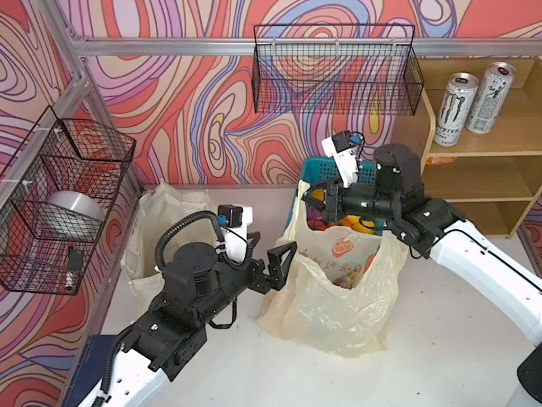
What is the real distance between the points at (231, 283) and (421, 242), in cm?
29.2
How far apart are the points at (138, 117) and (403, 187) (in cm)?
83.0
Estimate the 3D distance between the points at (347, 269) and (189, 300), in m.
0.51
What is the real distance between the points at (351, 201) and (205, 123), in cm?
63.7
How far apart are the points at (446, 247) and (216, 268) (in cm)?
32.0
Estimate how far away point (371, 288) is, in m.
0.81
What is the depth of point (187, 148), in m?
1.17
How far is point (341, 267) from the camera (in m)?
0.94
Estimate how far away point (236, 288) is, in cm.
59.2
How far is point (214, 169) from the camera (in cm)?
122.9
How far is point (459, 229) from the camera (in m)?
0.55
